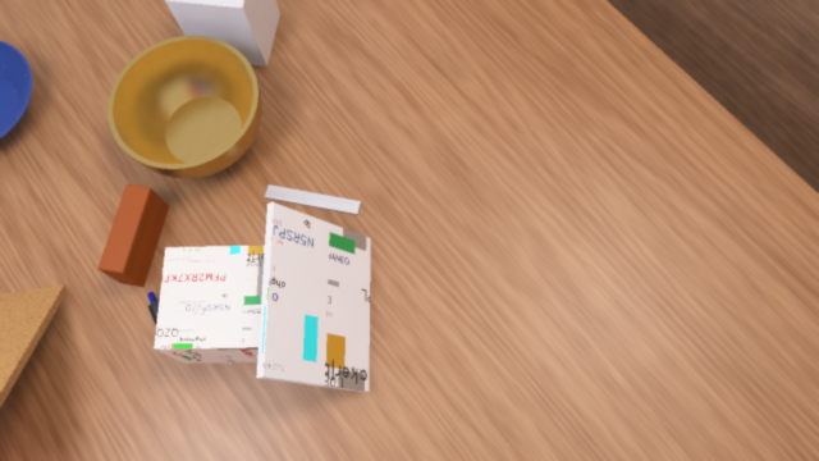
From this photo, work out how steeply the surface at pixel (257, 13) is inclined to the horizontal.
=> ~90 degrees
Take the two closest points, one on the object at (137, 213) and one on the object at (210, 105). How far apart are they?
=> ~1.4 centimeters
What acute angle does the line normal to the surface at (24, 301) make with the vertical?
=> ~39 degrees
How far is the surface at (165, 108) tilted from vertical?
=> ~48 degrees
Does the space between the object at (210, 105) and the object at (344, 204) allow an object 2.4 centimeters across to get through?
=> yep
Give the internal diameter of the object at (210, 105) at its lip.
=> ~11.8 centimeters
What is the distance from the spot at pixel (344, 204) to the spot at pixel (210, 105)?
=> ~16.0 centimeters
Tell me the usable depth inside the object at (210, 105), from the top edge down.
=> ~5.3 centimeters
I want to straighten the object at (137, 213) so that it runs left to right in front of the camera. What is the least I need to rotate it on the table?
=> ~80 degrees
